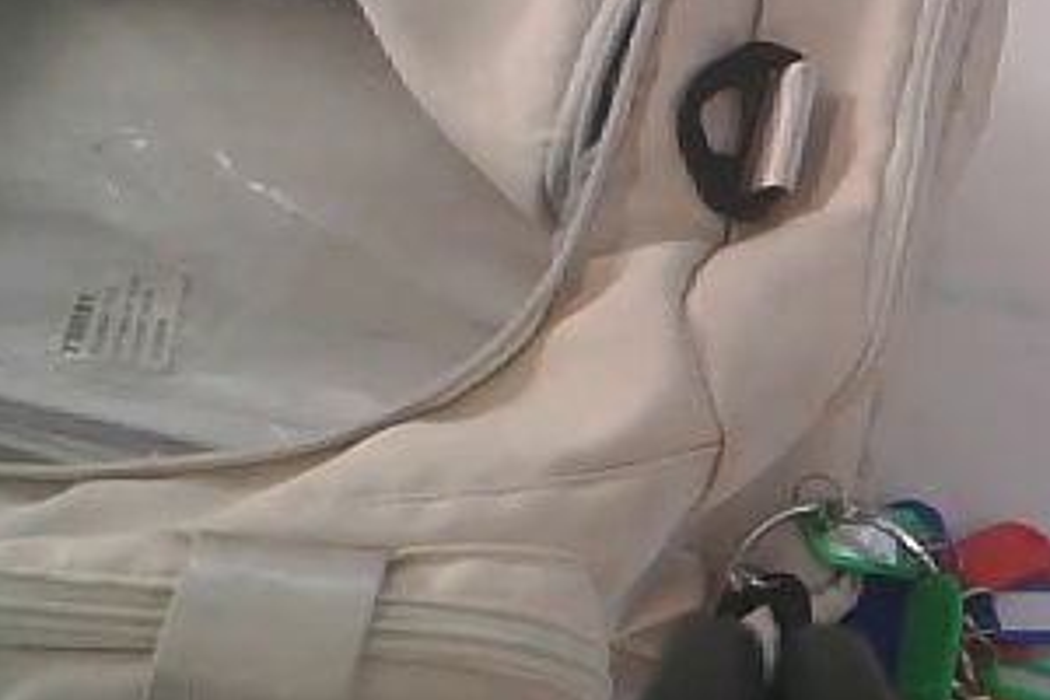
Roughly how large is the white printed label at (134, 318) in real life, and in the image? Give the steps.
True size ≈ 2.8 cm
Edge pixels: (67, 312), (175, 323)
Apparent size = sqrt((175 - 67)^2 + (323 - 312)^2) = 109 px
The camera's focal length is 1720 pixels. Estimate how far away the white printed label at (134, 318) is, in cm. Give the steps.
Depth = focal length * true size / apparent size = 1720 * 2.8 / 109 = 44.2 cm
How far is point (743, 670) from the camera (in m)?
0.107
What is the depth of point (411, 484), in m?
0.372
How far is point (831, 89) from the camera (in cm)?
44.5
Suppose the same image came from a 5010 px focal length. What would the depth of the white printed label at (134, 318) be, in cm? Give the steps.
Depth = focal length * true size / apparent size = 5010 * 2.8 / 109 = 128.7 cm
